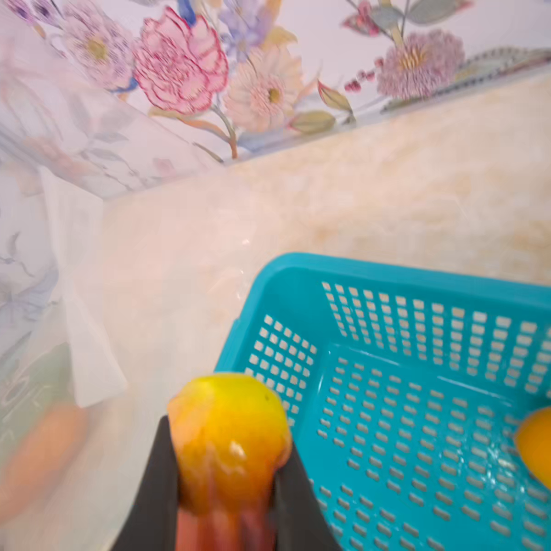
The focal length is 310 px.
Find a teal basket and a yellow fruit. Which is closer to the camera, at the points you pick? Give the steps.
Teal basket: pixel (407, 362), depth ≈ 25.8 cm
Yellow fruit: pixel (229, 429), depth ≈ 7.0 cm
Comparison: 7.0 < 25.8
Closer: yellow fruit
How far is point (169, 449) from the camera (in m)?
0.07
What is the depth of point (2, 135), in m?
0.63
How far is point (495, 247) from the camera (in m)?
0.27
